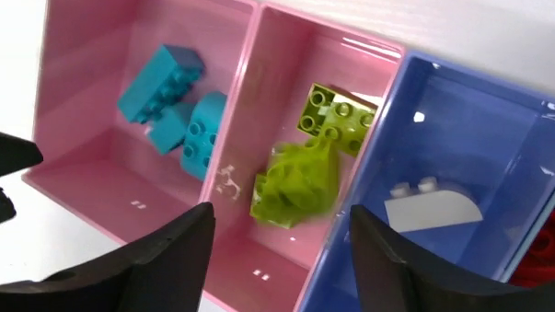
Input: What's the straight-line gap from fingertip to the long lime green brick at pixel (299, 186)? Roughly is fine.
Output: 2 cm.
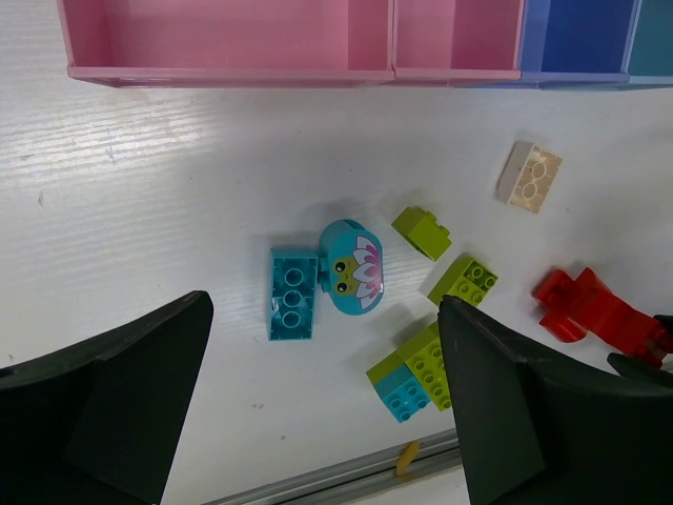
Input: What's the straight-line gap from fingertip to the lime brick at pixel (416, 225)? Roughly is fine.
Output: 16 cm.
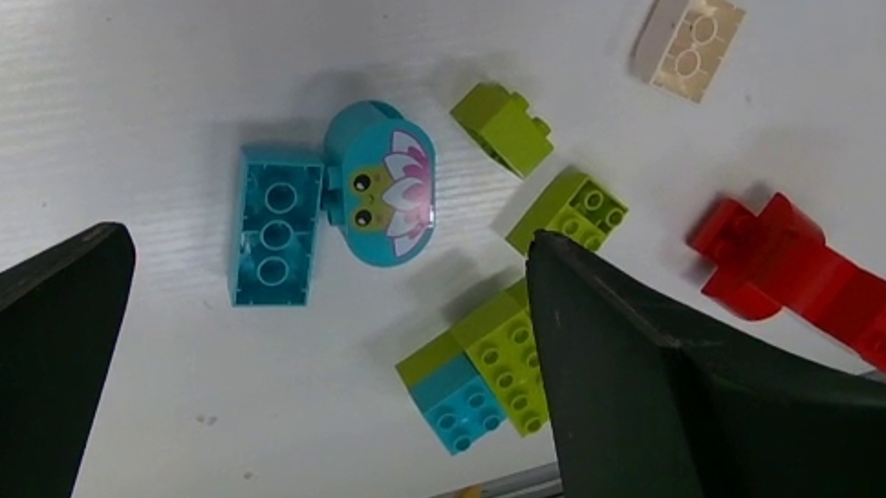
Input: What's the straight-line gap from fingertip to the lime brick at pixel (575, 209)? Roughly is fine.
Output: 21 cm.
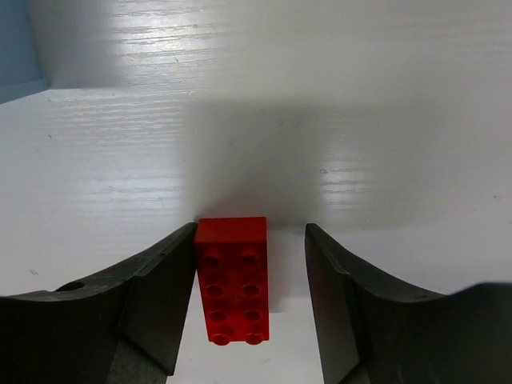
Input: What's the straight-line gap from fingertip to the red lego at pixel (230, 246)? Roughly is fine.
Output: 2 cm.
